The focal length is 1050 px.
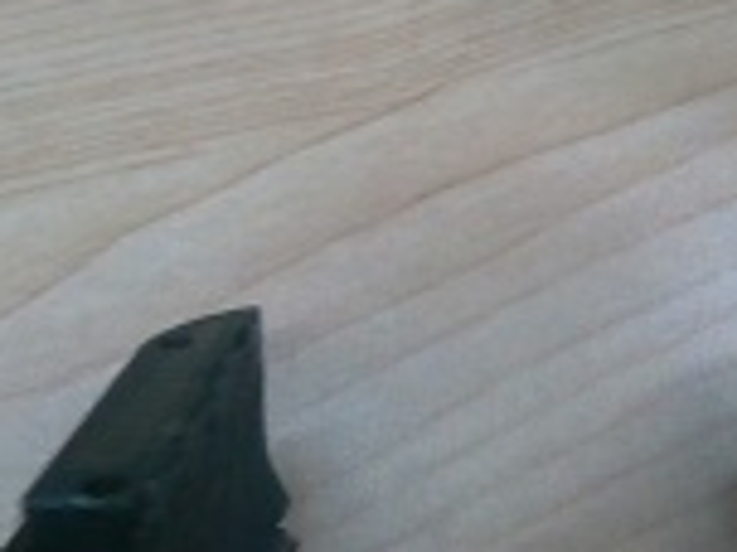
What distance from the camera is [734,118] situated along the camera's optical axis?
0.127 meters

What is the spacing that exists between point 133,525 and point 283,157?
0.230 ft

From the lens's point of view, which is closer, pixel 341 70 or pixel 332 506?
pixel 332 506

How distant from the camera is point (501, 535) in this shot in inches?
3.99

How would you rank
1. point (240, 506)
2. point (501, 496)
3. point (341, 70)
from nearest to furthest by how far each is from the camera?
point (240, 506), point (501, 496), point (341, 70)

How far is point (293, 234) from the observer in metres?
0.121

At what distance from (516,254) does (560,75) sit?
0.089ft

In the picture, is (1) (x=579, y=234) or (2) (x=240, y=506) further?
(1) (x=579, y=234)

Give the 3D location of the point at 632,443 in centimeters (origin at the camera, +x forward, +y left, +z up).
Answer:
(10.6, -2.7, -1.7)

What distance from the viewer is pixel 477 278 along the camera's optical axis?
11.7cm

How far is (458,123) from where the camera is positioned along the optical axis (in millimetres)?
128

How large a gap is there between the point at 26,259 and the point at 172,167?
2.0 cm

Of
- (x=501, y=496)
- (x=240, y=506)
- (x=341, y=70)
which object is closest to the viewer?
(x=240, y=506)

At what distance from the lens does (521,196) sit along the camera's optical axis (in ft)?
0.401

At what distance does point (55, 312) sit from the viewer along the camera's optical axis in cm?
11.7

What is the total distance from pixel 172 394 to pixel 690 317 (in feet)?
0.202

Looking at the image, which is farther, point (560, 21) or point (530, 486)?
point (560, 21)

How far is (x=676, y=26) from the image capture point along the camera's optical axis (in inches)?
5.32

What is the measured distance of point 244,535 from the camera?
3.24 inches

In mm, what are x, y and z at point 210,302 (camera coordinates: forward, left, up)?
(116, 17, -3)

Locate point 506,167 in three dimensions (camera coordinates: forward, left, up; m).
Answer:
(0.124, -0.016, 0.013)

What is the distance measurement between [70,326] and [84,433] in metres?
0.045

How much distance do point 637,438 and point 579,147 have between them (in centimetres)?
3.8
